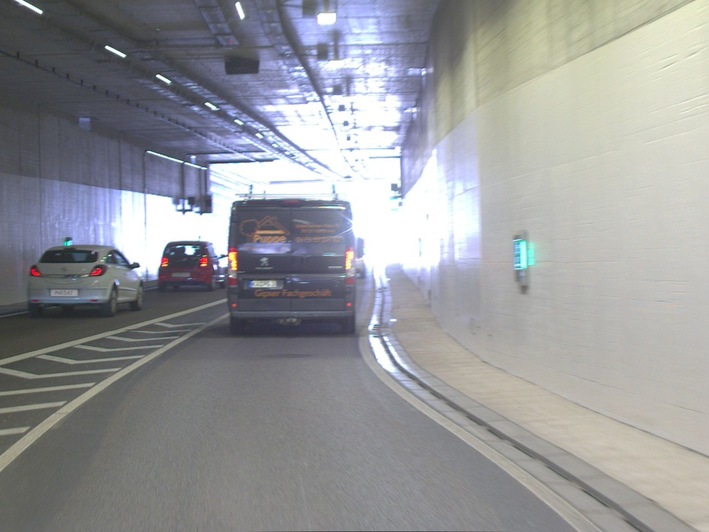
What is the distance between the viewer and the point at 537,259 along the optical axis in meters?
15.3

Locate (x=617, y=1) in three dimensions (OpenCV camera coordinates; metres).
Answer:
(2.12, -2.12, 12.21)

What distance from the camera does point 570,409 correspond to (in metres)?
13.1

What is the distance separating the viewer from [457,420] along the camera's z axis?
1279 cm

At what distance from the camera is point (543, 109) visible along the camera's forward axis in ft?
49.3

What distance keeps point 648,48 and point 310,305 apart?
12367 millimetres

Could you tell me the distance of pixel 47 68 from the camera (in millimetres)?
30678

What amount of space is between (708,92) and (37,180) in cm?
2850

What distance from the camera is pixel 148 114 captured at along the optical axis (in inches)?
1663

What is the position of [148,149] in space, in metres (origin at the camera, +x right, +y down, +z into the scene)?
(-6.89, -3.86, 50.80)

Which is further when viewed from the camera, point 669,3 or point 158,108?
point 158,108

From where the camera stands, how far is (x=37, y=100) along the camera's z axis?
3683 cm

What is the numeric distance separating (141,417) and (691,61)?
5.66m

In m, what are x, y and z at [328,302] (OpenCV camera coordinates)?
(-0.40, 0.55, 23.15)

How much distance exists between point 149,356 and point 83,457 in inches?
369

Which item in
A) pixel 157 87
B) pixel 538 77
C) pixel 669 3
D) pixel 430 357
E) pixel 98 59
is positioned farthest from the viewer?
pixel 157 87

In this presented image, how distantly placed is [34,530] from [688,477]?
4.00 metres

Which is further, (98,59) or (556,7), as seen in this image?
(98,59)

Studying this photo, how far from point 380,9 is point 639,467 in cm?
1487

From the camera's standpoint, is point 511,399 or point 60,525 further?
point 511,399

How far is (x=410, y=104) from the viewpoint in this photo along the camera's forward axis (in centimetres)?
4139

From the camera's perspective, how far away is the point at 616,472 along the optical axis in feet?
31.8

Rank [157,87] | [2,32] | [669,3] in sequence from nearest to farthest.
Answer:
1. [669,3]
2. [2,32]
3. [157,87]
